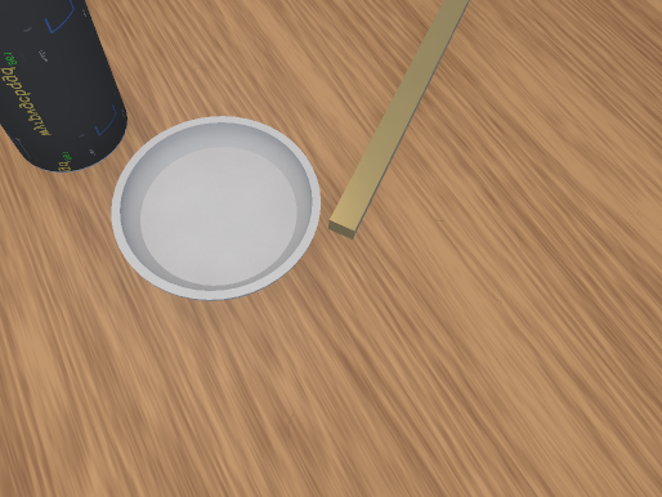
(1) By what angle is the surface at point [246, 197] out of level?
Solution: 0°
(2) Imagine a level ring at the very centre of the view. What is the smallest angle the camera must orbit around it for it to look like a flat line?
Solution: 65°
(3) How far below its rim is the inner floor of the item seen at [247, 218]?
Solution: 0.01 metres
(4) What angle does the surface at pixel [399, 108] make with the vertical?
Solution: 90°
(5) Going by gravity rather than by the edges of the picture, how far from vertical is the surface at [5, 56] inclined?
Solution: 0°
